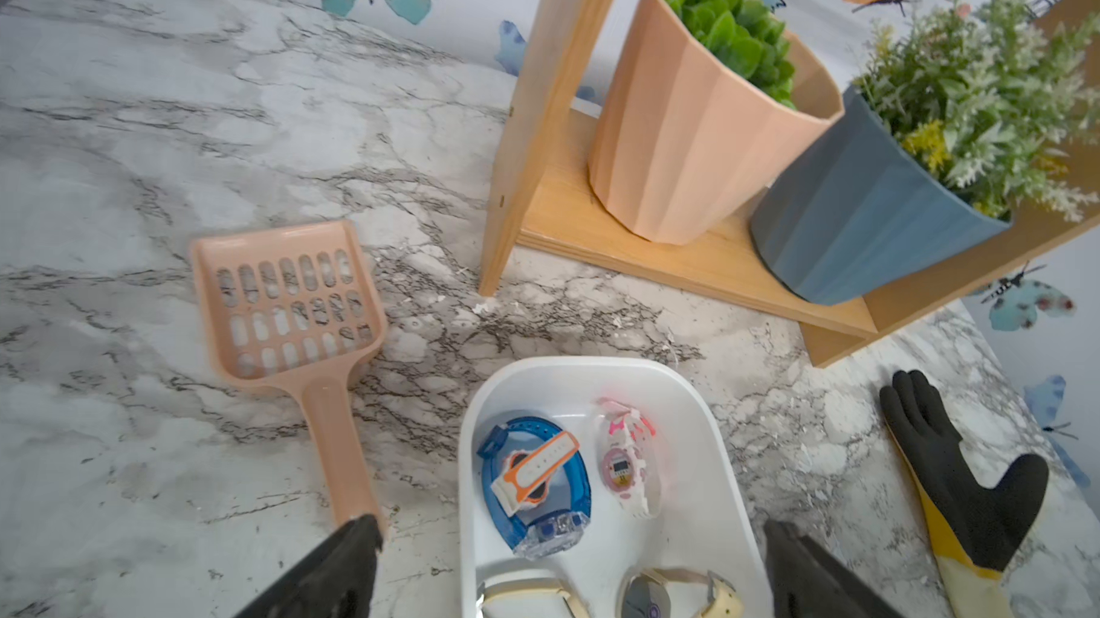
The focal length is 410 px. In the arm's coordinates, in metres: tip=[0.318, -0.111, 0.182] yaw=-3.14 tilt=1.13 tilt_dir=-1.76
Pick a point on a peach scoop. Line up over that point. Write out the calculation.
Peach scoop: at (289, 310)
Spot straight below the gripper: (472, 578)
Offset right in the picture ~ -0.125 m
Offset up in the picture ~ 0.136 m
Picture right, in the arm's axes = (cos(yaw), sin(yaw)) = (cos(-3.14), sin(-3.14)) = (-1.000, -0.002)
Picture up, in the arm's axes = (-sin(yaw), cos(yaw)) = (0.002, -1.000)
Move = offset right * picture right + offset up * picture up = -0.125 * (-1.000, -0.002) + 0.136 * (0.002, -1.000) = (0.125, -0.136) m
Target = tip + move = (0.318, -0.111) + (0.125, -0.136) = (0.443, -0.247) m
Distance to move = sqrt(0.125**2 + (-0.136)**2) = 0.185 m
Lined up to begin with (within 0.02 m)? 0.185 >= 0.02, so no
